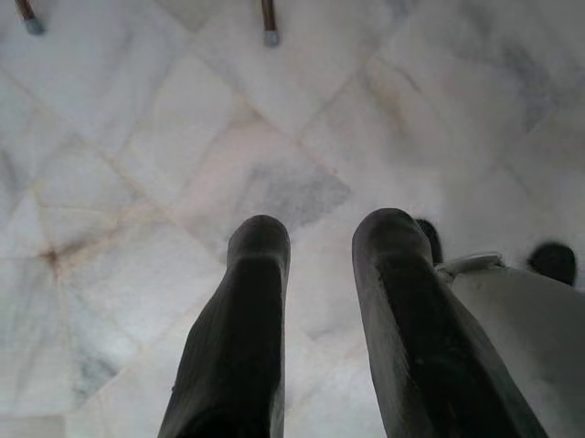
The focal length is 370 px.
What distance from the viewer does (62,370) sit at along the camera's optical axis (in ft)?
2.17

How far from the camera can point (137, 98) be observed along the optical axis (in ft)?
2.04

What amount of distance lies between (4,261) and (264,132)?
528 millimetres

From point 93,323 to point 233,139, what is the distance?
406 mm

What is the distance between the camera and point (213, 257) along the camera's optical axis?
0.62 meters

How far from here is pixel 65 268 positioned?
0.66m

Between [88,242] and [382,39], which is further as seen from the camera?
[88,242]

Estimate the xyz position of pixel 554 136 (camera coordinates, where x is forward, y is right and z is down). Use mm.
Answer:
(553, 386, -123)

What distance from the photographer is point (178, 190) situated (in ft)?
2.04

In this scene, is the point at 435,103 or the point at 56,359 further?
the point at 56,359

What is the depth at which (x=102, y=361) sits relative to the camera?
651 millimetres

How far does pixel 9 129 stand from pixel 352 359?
2.349 ft

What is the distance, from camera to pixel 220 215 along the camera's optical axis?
61.4 cm

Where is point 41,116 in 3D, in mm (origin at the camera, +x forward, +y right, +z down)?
(648, -445, -179)

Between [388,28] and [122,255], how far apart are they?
572 millimetres

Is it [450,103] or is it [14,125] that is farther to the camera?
[14,125]

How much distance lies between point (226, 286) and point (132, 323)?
2.139 ft

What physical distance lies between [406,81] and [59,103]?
58.4 cm

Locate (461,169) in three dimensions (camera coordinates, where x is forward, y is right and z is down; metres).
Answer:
(0.568, 0.253, -0.075)

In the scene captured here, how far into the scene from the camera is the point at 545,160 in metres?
0.56

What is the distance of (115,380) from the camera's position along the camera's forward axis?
648 mm
